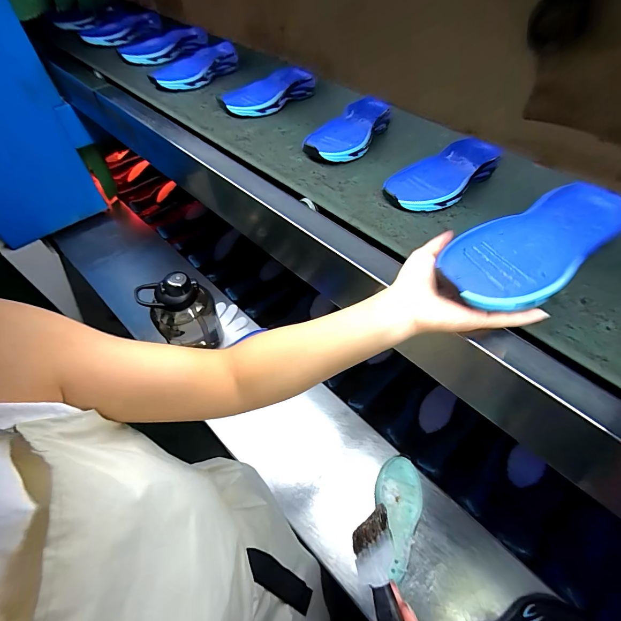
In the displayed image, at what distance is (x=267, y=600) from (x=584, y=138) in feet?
1.69

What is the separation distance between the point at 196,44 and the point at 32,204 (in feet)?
2.51

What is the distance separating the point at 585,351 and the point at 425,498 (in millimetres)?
428

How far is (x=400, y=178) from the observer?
0.47 m

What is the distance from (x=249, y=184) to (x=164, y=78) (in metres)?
0.42

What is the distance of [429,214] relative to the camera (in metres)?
0.45

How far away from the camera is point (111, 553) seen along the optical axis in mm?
167

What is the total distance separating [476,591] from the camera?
1.779 ft

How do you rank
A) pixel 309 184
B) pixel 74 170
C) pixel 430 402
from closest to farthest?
pixel 309 184 → pixel 430 402 → pixel 74 170

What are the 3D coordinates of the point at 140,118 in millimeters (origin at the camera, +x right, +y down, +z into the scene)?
(-314, -356, 596)

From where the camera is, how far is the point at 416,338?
70.5 cm

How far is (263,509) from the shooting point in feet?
1.56

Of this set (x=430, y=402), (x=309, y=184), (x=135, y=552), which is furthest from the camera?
(x=430, y=402)

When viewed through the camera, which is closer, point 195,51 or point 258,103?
point 258,103

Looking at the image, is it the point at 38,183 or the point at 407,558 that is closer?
the point at 407,558

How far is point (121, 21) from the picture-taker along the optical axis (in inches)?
32.68

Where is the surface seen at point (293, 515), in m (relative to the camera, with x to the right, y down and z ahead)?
(-0.032, 0.375, 0.590)

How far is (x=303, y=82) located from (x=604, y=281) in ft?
2.02

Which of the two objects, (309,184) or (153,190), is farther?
(153,190)

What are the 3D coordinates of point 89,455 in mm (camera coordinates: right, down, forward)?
(-132, 87, 193)

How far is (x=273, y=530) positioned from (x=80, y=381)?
380mm

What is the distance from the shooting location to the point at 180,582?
21.6cm

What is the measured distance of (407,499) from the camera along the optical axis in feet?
1.94
